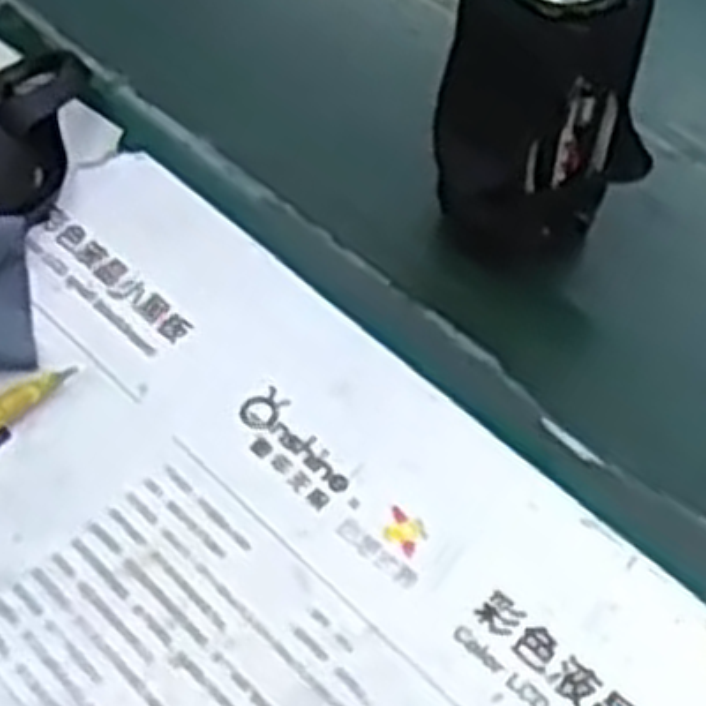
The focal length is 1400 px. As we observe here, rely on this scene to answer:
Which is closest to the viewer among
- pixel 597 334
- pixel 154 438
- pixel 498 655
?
pixel 498 655

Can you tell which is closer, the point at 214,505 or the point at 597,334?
the point at 214,505

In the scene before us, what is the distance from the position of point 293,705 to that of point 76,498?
0.11m

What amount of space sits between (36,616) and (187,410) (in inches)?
3.77

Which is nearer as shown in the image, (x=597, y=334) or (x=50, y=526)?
(x=50, y=526)

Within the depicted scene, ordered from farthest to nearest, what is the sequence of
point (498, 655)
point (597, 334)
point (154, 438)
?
1. point (597, 334)
2. point (154, 438)
3. point (498, 655)

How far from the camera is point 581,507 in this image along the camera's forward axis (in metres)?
0.50

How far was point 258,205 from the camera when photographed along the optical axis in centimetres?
58.2

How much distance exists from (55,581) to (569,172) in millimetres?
241

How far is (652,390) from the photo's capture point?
565 mm

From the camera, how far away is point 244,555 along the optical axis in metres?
0.49

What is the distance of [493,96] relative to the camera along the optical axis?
19.95 inches

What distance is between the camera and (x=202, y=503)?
50.4 cm

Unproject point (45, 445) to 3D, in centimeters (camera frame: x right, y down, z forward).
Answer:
(-11.4, 3.5, 51.9)

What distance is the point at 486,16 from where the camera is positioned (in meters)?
0.49

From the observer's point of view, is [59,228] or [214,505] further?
[59,228]

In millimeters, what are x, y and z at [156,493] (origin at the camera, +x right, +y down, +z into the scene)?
(-71, 51, 508)

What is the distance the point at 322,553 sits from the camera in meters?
0.49

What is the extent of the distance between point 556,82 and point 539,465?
13.5 cm

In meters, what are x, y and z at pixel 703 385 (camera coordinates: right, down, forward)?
(0.135, 0.012, 0.562)

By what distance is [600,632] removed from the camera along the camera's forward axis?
1.559 feet

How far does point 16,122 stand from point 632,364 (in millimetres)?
271

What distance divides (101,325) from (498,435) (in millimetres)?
160
